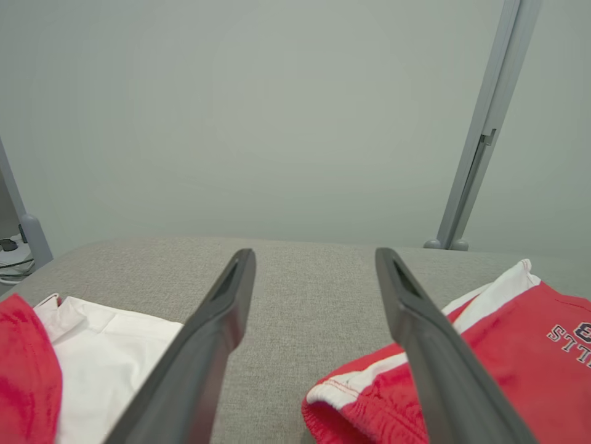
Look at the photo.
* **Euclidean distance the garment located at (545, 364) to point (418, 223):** 20.0 inches
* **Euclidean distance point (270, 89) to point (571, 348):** 22.9 inches
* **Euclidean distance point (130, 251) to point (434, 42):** 23.8 inches
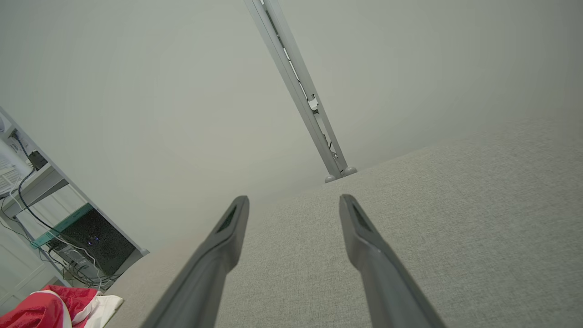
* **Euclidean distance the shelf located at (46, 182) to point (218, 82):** 43.1 inches
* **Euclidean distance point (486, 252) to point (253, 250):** 11.8 inches
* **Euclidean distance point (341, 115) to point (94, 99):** 31.9 inches
